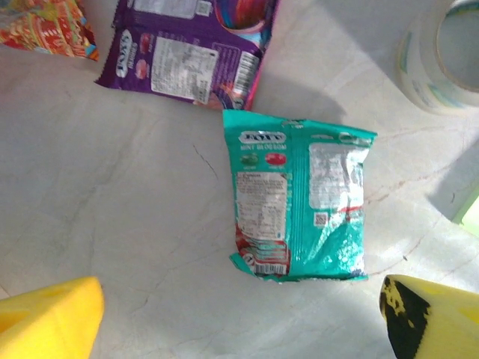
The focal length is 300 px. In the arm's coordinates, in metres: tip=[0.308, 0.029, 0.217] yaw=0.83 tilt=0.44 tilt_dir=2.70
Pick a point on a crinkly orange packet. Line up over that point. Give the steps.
Crinkly orange packet: at (49, 26)
Where the gripper would land: (265, 213)
Offset right in the picture ≈ -0.182 m
Offset up in the picture ≈ 0.162 m
Picture right, in the arm's axes = (cos(yaw), sin(yaw)) = (cos(0.83), sin(0.83)) = (0.675, 0.738)
Picture up, in the arm's axes = (-sin(yaw), cos(yaw)) = (-0.738, 0.675)
Move = offset right × picture right + offset up × picture up = -0.182 × (0.675, 0.738) + 0.162 × (-0.738, 0.675) = (-0.242, -0.025) m
New position = tip + move = (0.308, 0.029) + (-0.242, -0.025) = (0.066, 0.004) m
Distance to move = √((-0.242)² + (-0.025)²) = 0.243 m
Lined up to begin with (within 0.02 m)? 0.243 ≥ 0.02, so no
